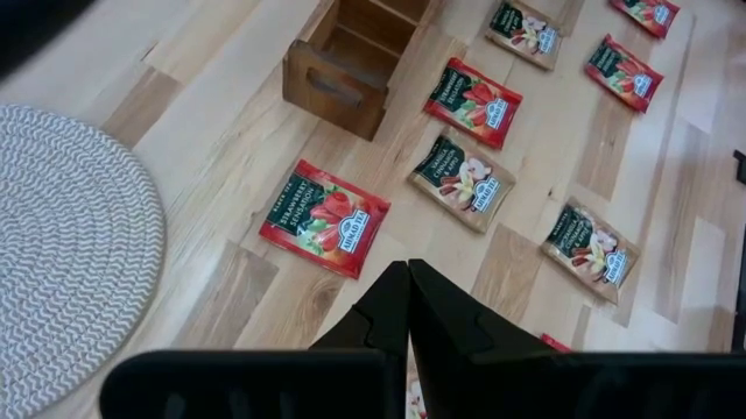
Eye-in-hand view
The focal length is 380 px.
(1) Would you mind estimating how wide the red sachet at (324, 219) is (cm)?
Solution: Probably around 7.3 cm.
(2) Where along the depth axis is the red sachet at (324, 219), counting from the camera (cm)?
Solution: It's about 27.2 cm away.
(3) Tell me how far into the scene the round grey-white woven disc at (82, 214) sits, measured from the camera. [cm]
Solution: Close to 23.6 cm.
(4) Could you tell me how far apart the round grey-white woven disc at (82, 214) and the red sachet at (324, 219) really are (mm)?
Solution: I get 153 mm.
